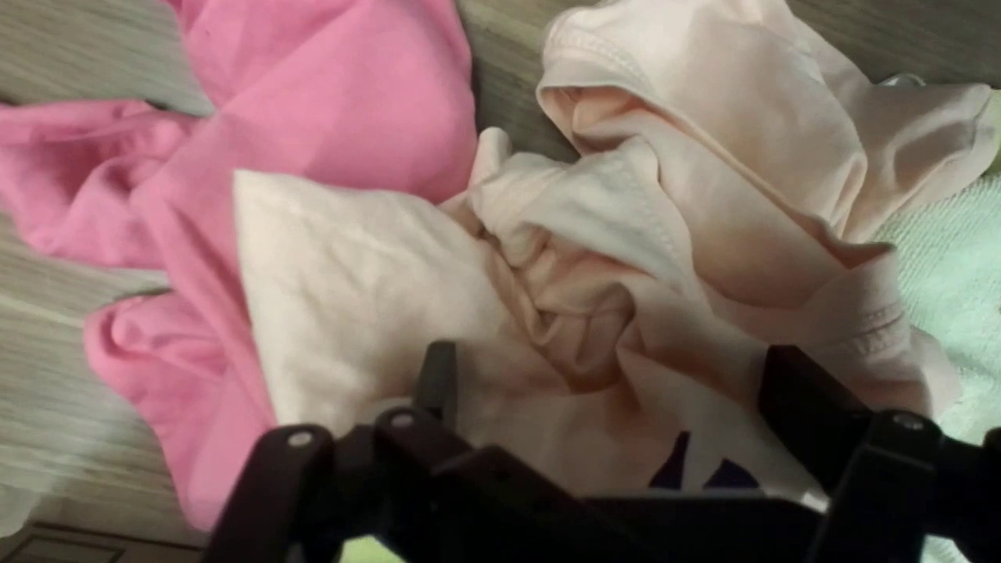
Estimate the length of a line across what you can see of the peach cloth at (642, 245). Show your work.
Physical span ~ 17.9 cm
Opposite edges: (238, 234), (895, 252)
Apparent span = sqrt((895 - 238)**2 + (252 - 234)**2) = 657 px
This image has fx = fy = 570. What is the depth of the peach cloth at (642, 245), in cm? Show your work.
Distance = focal length * physical span / apparent span = 570 * 17.9 / 657 = 15.5 cm
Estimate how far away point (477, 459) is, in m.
0.10
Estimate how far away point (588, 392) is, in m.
0.17
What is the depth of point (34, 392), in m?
0.24
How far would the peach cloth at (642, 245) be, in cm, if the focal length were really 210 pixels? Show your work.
Distance = focal length * physical span / apparent span = 210 * 17.9 / 657 = 5.7 cm
